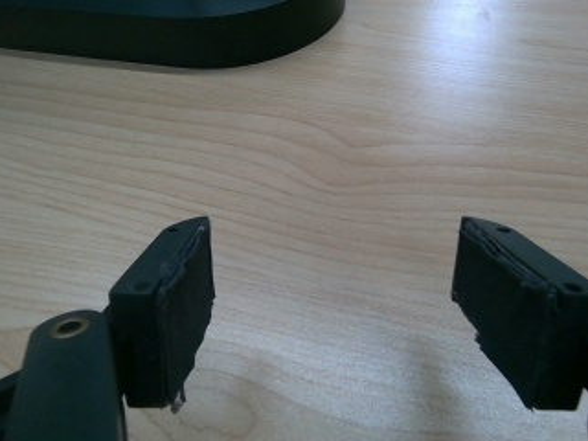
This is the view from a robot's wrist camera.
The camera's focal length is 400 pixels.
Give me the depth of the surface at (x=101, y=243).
160 millimetres

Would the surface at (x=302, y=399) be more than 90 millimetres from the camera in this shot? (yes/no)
Yes

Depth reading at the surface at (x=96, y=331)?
65 millimetres

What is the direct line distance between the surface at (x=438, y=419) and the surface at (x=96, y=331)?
95 millimetres

